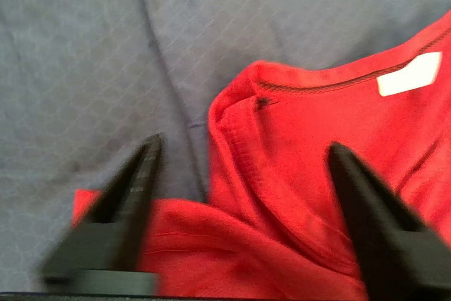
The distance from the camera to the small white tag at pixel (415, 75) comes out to 14 cm.
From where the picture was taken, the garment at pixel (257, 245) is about 11 cm away.
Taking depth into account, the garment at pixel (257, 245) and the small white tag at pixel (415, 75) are 12 cm apart.
